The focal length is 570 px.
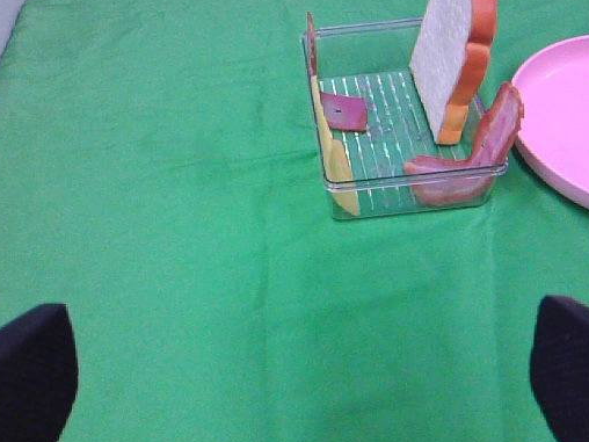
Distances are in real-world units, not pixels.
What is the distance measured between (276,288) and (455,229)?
0.468 feet

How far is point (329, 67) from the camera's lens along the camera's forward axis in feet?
1.782

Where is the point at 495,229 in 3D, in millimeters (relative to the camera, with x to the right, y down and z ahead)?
(152, 6, 432)

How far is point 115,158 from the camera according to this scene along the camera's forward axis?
0.500 m

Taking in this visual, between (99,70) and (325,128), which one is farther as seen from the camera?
(99,70)

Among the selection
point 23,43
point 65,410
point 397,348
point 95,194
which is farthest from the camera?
point 23,43

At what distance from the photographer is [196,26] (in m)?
0.611

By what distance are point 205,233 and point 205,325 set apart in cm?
7.8

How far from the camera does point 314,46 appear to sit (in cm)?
49.3

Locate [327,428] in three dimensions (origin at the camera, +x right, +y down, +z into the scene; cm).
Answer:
(2.0, 12.5, 35.6)

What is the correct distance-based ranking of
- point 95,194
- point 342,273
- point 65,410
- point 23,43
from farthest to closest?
point 23,43, point 95,194, point 342,273, point 65,410

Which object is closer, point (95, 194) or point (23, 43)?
point (95, 194)

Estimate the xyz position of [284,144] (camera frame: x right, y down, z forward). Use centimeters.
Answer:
(-0.9, -6.7, 49.8)

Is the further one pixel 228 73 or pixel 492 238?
pixel 228 73

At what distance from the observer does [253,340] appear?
0.392 m

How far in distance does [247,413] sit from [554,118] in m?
0.352

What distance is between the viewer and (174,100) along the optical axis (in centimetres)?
54.1

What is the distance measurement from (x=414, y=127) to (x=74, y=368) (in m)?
0.421

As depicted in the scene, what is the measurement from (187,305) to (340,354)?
0.113 meters

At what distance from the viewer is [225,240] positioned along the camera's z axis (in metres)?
0.441

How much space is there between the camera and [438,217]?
1.450 feet

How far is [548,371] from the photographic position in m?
0.116

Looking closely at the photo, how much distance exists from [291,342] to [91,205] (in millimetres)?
205
